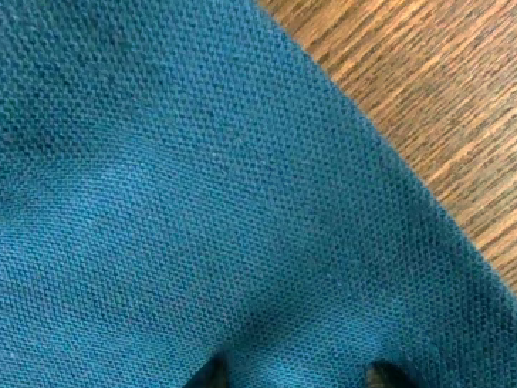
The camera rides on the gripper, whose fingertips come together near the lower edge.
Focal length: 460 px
Q1. Specify the displacement of the fingertips to the blue cloth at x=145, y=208, resolved along the gripper's left-right, up-down and forward-back axes.
A1. Left by 3.1 cm, then up by 3.6 cm, then forward by 0.8 cm.

